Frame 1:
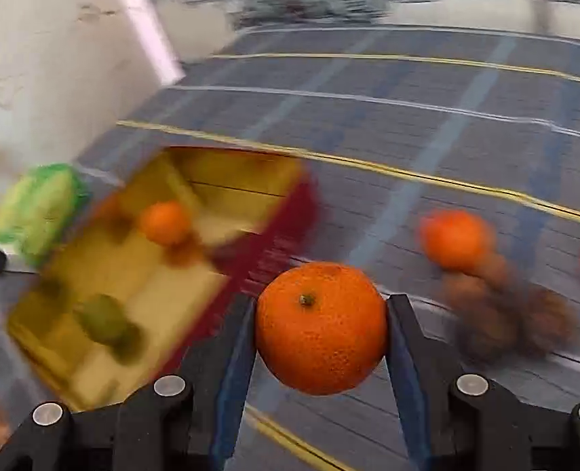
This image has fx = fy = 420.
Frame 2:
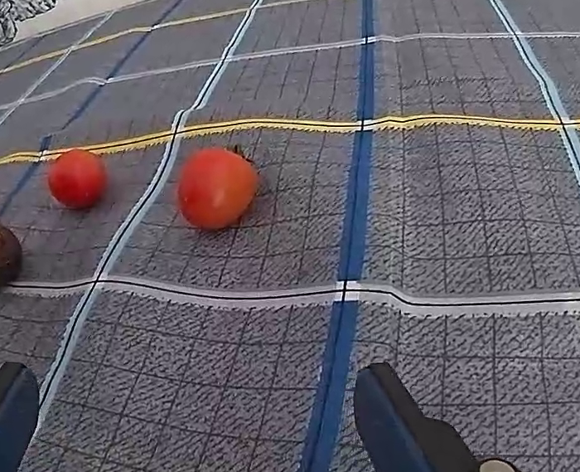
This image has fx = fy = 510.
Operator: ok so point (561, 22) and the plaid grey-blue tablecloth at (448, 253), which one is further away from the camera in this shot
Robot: Point (561, 22)
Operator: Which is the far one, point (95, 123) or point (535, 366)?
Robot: Point (95, 123)
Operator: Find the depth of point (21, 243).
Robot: 0.241 m
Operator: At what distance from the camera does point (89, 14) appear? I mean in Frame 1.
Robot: 0.960 m
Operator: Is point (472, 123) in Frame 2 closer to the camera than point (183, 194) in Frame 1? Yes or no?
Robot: Yes
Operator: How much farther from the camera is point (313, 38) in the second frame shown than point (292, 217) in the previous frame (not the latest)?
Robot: 0.052 m
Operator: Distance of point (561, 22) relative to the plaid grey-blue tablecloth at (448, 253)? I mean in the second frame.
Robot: 0.239 m
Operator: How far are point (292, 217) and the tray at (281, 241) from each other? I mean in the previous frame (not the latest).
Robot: 0.019 m
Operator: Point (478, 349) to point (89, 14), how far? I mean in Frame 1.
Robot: 1.219 m
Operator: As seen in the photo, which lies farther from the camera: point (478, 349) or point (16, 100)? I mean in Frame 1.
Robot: Point (16, 100)
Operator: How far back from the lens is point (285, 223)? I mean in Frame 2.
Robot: 0.210 m
